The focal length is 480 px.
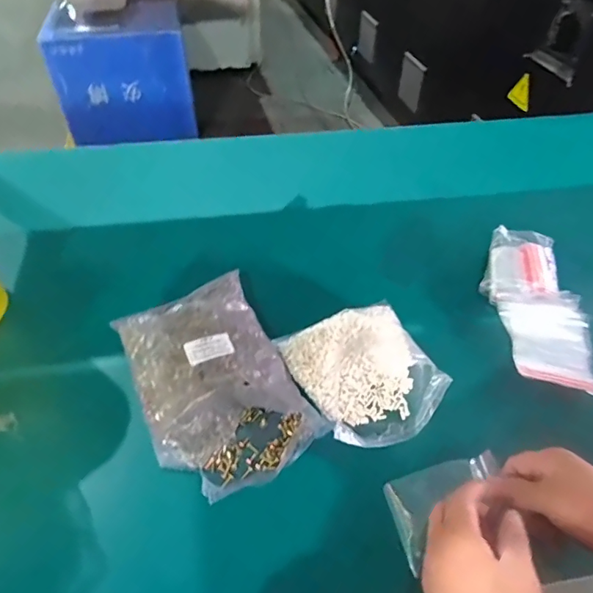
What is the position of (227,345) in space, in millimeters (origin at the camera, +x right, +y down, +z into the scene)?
(-76, 54, 529)

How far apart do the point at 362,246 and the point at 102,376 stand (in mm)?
417

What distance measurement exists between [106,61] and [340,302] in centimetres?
216.4

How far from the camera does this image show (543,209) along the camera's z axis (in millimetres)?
784

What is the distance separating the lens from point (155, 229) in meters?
0.687

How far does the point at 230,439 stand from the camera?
501 millimetres

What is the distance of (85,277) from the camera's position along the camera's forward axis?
663 millimetres

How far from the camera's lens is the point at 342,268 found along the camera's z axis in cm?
72.1

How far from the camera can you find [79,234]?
71.0 centimetres

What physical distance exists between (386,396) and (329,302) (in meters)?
0.187

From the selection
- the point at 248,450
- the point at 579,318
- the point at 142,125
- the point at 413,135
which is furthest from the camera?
the point at 142,125

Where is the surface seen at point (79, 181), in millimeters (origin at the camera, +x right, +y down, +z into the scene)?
(-401, -213, 881)

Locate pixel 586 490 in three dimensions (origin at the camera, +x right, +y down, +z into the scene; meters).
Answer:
(0.237, 0.158, 0.389)

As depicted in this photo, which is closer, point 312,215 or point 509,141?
point 312,215

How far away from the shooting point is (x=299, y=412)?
0.506 metres

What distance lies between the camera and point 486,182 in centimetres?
100.3

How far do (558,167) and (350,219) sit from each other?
0.529 meters

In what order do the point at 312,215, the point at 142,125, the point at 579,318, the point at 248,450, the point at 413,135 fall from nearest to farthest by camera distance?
the point at 248,450 → the point at 579,318 → the point at 312,215 → the point at 413,135 → the point at 142,125

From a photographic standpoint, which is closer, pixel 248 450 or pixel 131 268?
pixel 248 450

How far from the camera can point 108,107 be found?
240.9cm

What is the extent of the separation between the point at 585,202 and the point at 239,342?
0.651 metres

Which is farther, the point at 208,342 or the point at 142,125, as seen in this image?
the point at 142,125

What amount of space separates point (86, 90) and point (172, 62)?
435 millimetres
